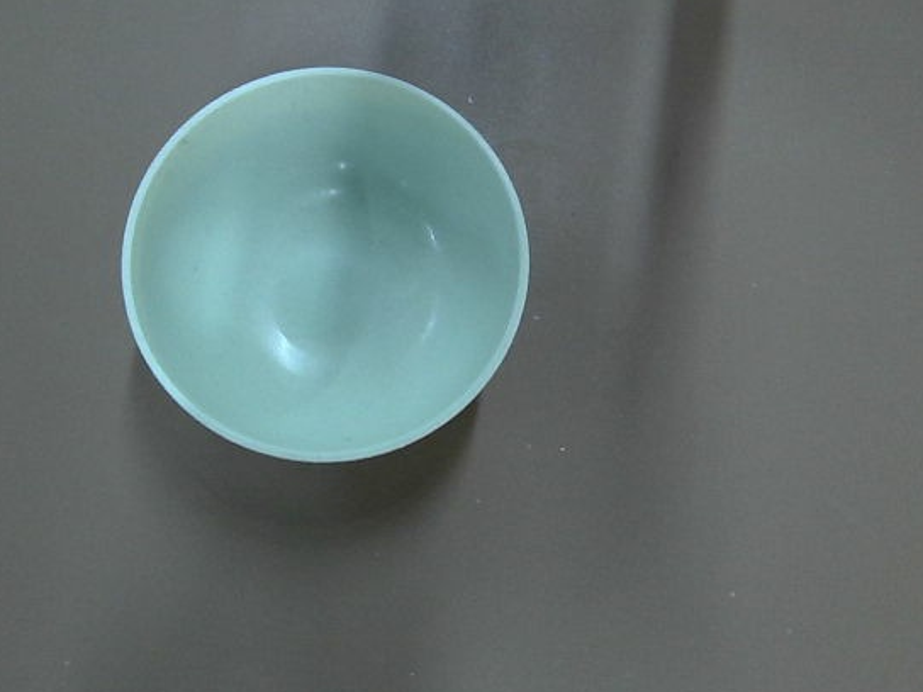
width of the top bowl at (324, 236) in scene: 134mm
